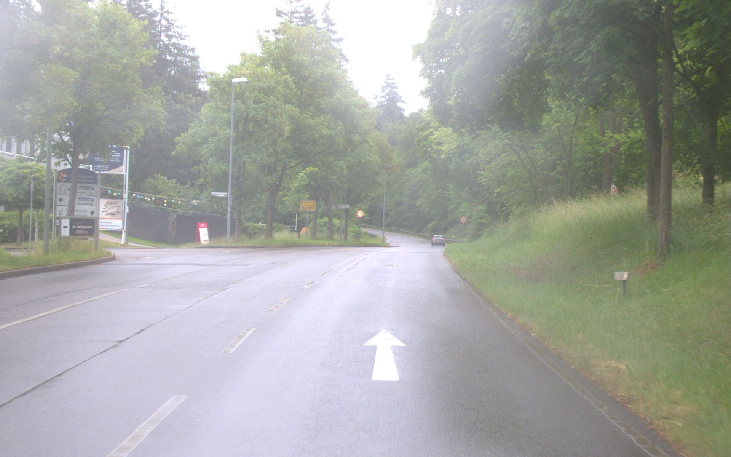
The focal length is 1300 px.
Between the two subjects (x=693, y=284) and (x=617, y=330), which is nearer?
(x=617, y=330)

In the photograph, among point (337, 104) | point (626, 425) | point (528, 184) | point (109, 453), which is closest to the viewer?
point (109, 453)

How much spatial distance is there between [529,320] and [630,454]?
10031 millimetres

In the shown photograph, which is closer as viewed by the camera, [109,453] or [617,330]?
[109,453]

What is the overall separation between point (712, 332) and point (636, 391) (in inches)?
178

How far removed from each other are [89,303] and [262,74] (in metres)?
50.4

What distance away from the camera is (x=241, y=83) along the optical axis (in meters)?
69.7

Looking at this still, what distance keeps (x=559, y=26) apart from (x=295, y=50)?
5689cm

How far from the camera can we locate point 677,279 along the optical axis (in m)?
21.8

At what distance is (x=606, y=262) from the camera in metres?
30.3

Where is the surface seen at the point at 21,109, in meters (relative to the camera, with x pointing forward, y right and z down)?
(32.21, -8.44, -2.79)

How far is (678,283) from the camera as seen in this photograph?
2156 centimetres

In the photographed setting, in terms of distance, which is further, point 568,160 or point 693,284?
point 568,160

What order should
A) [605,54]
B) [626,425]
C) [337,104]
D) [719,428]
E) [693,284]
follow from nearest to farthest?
[719,428]
[626,425]
[693,284]
[605,54]
[337,104]

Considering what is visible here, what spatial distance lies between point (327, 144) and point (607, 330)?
61008 millimetres

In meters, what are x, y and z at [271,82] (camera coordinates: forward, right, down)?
(71.37, -5.03, -7.68)

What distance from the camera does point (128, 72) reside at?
4480 centimetres

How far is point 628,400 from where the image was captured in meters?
10.8

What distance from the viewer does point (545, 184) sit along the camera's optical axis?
61.9 m

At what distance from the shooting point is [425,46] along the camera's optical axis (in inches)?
1328

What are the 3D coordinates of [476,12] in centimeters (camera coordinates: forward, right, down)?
(3404, 297, -547)

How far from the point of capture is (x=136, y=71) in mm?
41855

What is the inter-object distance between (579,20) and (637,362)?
1104cm
